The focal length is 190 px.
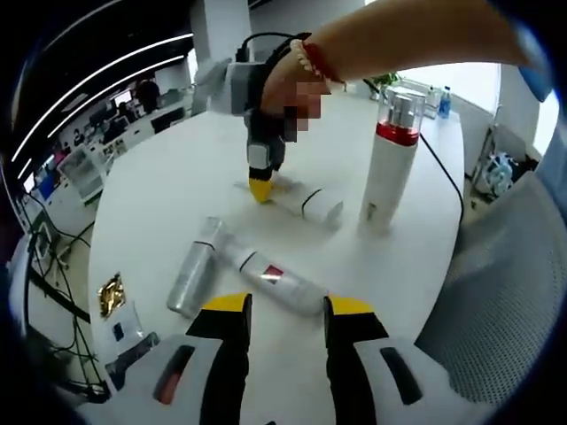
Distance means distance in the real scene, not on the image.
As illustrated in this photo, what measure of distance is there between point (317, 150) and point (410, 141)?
0.265m

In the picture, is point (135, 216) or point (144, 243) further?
point (135, 216)

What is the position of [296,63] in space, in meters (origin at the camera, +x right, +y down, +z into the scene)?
(0.009, -0.138, 0.133)

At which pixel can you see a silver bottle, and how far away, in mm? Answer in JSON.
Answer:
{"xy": [196, 270], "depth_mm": 167}

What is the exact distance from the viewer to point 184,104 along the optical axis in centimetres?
203.9

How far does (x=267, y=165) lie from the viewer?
21.2 cm

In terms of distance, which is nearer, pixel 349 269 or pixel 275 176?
pixel 349 269

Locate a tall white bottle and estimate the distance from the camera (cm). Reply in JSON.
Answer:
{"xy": [388, 164], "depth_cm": 15.3}

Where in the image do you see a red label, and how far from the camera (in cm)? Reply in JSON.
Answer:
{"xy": [275, 271], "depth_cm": 16.0}

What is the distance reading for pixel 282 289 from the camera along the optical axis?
5.87 inches

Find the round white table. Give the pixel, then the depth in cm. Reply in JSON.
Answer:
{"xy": [169, 176], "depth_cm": 37.2}

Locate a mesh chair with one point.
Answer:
(496,292)

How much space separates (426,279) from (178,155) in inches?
24.02

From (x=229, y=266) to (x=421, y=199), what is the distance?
0.984ft

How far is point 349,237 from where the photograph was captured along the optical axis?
0.214 metres

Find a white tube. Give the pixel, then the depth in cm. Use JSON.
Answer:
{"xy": [306, 202], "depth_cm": 22.4}

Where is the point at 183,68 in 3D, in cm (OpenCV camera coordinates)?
(-251.4, -350.0, 302.9)

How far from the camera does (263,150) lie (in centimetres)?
19.7

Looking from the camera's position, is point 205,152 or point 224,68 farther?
point 205,152

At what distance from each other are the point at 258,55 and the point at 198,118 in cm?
305.0

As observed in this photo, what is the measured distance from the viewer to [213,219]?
0.218 meters

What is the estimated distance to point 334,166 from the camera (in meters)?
0.329

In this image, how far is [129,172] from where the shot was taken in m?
0.455
